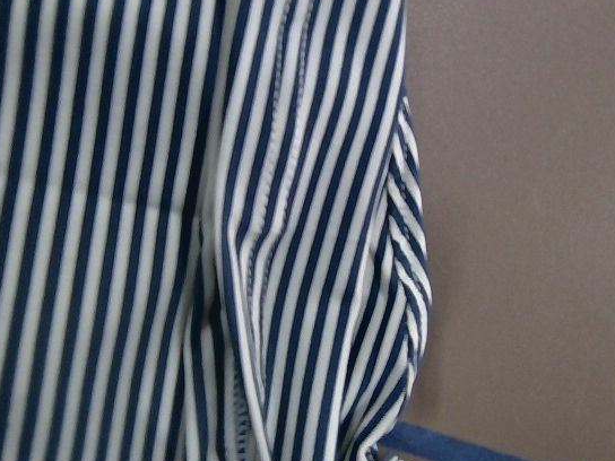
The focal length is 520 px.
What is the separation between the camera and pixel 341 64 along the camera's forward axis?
0.493ft

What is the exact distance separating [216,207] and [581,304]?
13.8cm

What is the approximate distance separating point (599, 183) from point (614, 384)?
76 millimetres

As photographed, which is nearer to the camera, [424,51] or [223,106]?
[223,106]

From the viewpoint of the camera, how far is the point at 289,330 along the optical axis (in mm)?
152

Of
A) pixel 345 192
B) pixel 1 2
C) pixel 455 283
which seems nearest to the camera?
pixel 1 2

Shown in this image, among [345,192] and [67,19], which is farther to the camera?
[345,192]

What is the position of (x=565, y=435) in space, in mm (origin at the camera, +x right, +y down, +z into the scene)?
(94, 75, 193)

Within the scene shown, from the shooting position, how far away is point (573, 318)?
0.627 ft

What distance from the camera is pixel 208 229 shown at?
0.14m

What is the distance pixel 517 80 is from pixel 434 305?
8.1 cm

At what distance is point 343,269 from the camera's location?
0.507 ft

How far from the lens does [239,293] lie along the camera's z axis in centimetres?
14.2

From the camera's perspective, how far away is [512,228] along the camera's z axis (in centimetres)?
18.0

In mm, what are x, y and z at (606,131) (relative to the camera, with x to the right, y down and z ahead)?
(109, -36, 191)

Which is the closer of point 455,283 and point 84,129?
point 84,129

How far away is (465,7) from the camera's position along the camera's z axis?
0.556 ft

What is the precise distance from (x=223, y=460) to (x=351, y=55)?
12.0 cm

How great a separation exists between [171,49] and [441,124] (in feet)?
0.28

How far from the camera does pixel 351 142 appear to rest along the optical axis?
0.502 feet

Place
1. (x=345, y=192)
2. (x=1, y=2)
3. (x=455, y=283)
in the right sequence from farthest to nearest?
(x=455, y=283), (x=345, y=192), (x=1, y=2)

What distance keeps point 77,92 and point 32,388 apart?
0.252ft

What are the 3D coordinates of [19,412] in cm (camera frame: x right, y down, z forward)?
(-7.3, 4.7, 13.3)
